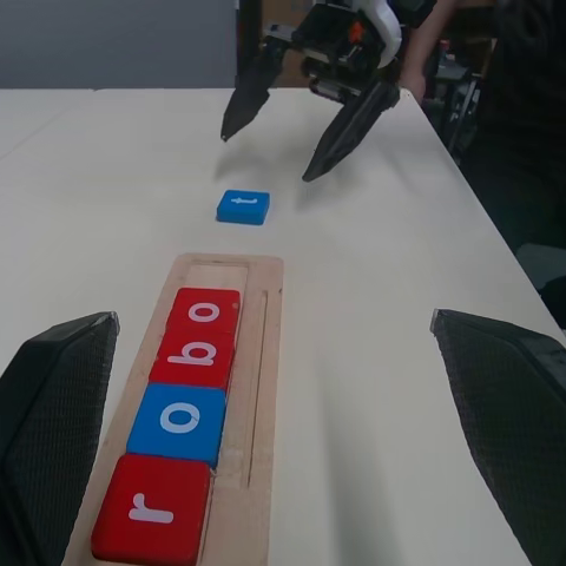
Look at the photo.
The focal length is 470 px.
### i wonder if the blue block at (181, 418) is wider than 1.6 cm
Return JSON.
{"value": true}

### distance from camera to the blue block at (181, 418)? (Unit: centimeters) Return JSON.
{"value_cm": 15.1}

